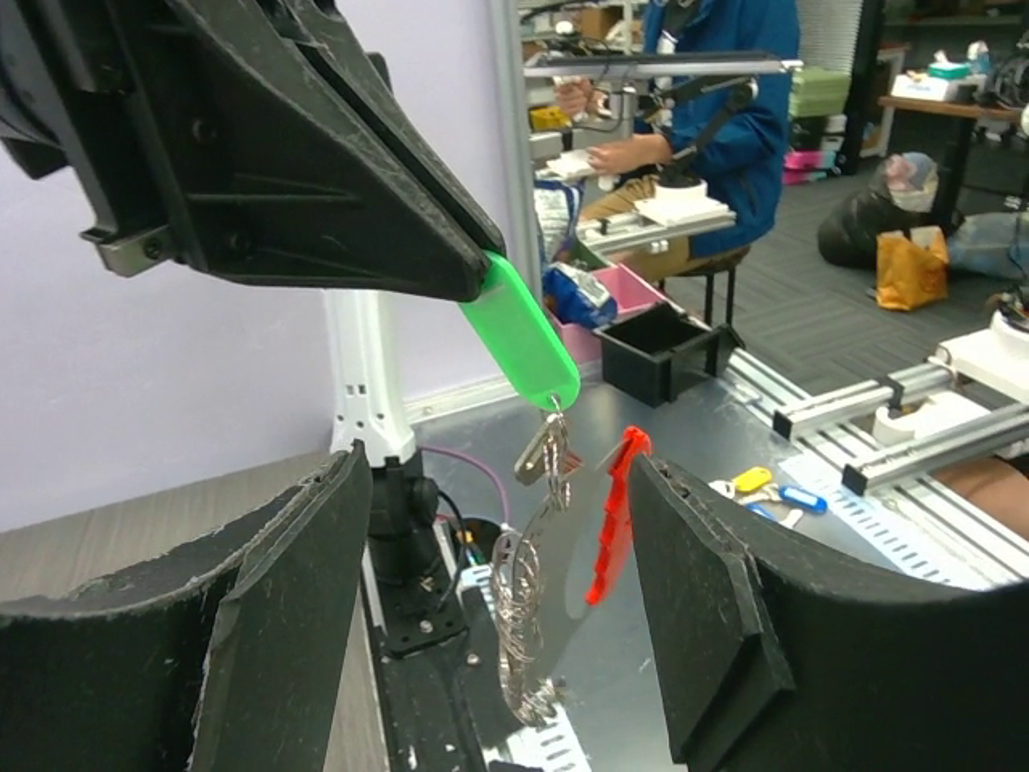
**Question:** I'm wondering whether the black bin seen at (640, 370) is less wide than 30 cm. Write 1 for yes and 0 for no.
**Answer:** 1

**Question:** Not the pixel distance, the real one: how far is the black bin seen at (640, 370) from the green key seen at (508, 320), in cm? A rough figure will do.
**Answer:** 67 cm or so.

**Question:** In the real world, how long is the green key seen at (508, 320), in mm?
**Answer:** around 39 mm

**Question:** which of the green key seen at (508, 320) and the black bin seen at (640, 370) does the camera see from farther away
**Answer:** The black bin, it's more distant.

